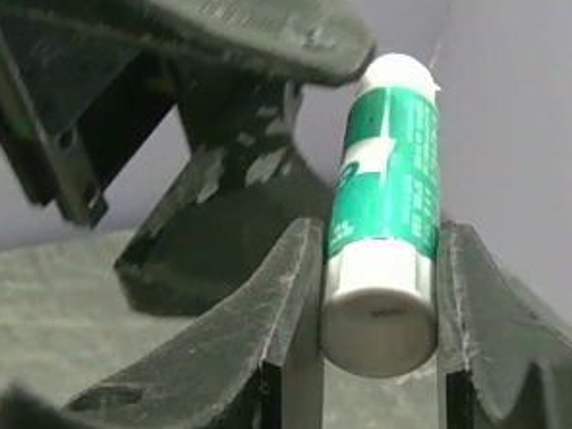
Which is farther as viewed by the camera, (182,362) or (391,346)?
(391,346)

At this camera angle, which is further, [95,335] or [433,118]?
[95,335]

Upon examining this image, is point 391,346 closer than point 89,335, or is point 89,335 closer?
point 391,346

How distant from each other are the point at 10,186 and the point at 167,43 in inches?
26.53

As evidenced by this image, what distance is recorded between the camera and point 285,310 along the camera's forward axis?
4.17 inches

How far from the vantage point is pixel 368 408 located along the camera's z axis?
716 mm

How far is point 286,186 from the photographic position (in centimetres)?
24.0

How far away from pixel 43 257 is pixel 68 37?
25.12 inches

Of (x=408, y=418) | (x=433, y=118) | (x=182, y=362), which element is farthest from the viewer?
(x=408, y=418)

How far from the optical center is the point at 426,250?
136mm

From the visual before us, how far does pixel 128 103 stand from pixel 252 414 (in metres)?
0.177

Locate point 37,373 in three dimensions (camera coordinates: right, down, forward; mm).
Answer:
(-186, 120, 698)

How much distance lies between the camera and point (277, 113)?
0.860 ft

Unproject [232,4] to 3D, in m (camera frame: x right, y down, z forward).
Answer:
(-0.010, -0.041, 0.163)

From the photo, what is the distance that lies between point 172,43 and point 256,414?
0.310 ft

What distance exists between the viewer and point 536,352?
0.281 feet

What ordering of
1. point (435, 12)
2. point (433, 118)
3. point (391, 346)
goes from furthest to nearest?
1. point (435, 12)
2. point (433, 118)
3. point (391, 346)

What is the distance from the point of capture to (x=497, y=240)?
939 millimetres

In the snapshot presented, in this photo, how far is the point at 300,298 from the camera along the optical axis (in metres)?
0.115

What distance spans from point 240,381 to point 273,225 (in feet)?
0.490

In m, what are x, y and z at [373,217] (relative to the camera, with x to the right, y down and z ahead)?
(0.015, 0.000, 0.139)

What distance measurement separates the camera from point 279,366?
9.6 centimetres

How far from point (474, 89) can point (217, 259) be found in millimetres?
758
